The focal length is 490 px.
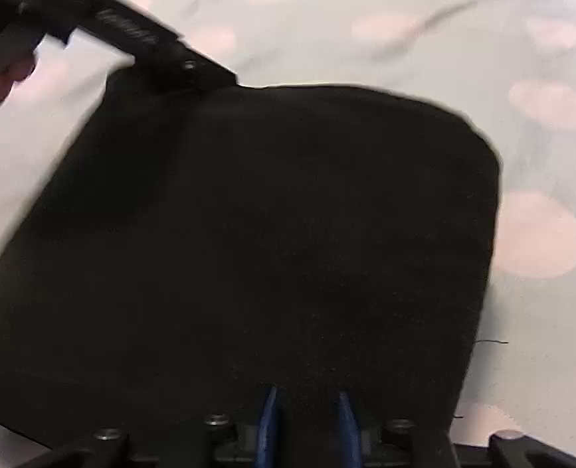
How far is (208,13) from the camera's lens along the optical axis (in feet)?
1.682

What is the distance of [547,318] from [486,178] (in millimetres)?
105

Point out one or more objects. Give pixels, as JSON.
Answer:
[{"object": "black garment", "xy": [251, 247]}]

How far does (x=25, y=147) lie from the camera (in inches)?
15.54

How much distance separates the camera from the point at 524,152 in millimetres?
321

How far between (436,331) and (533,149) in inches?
9.08

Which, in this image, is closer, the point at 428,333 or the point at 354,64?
the point at 428,333

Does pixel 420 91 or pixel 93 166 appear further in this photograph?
pixel 420 91

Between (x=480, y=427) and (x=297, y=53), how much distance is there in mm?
345

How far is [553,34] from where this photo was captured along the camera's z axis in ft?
1.415

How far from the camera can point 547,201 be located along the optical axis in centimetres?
29.1

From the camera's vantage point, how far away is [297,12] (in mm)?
489

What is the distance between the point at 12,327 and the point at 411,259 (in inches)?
6.31

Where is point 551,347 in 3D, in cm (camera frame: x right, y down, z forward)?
(13.6, 5.7, 22.8)

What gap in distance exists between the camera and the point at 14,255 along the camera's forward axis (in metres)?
0.204

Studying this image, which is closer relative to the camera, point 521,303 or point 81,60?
point 521,303

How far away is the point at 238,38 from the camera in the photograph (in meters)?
0.460

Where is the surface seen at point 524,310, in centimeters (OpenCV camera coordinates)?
(12.6, 3.9, 24.4)
